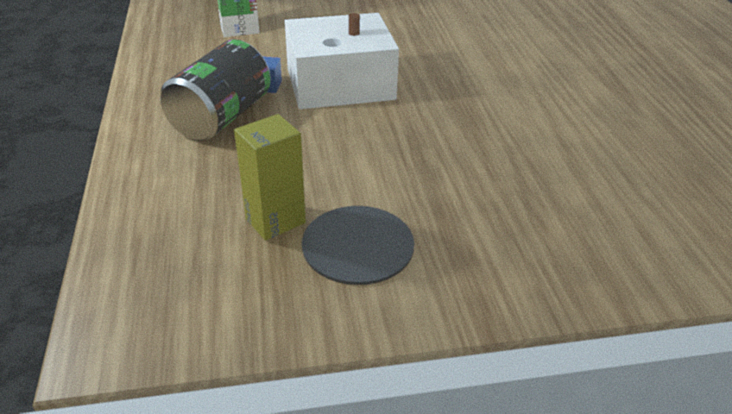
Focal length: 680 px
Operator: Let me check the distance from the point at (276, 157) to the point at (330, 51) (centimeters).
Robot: 23.7 cm
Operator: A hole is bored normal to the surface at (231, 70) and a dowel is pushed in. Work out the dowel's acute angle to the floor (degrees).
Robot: 51°
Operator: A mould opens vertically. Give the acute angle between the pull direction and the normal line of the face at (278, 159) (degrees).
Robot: 90°
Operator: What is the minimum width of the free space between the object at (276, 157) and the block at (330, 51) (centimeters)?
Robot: 17.3 cm
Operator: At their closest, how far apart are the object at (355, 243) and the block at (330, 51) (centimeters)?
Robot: 19.0 cm
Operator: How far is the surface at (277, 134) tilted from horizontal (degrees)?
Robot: 0°
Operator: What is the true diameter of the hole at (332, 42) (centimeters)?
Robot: 2.3 cm
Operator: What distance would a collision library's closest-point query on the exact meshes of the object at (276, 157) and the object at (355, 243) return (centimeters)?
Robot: 0.6 cm
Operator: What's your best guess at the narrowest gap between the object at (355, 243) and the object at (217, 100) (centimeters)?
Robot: 16.1 cm
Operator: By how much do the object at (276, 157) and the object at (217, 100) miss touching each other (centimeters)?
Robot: 11.8 cm
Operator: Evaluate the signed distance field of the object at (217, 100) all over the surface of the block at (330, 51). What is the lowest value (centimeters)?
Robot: 2.9 cm
